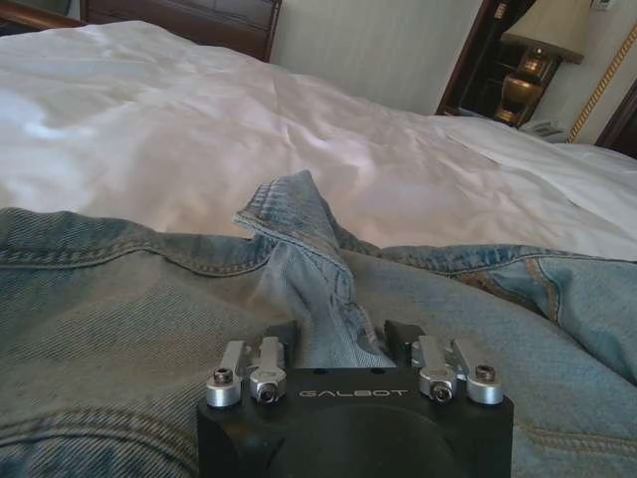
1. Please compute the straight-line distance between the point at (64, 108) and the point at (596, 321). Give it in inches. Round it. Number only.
21
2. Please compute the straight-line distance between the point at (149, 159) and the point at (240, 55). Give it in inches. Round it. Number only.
38
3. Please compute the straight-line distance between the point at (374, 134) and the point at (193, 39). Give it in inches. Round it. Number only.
85
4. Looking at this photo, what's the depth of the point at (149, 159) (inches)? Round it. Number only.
14
